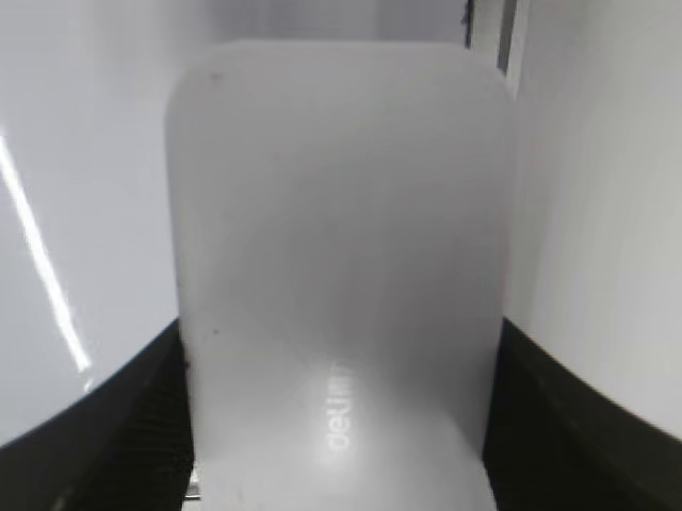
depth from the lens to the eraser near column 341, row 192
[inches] approx. 3.7 in
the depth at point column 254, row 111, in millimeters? approx. 90 mm
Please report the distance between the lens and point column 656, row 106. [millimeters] approx. 181 mm
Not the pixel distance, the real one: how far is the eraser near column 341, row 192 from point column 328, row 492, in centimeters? approx. 6.5 cm
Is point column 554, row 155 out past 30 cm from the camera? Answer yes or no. no
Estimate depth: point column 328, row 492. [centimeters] approx. 11.2 cm
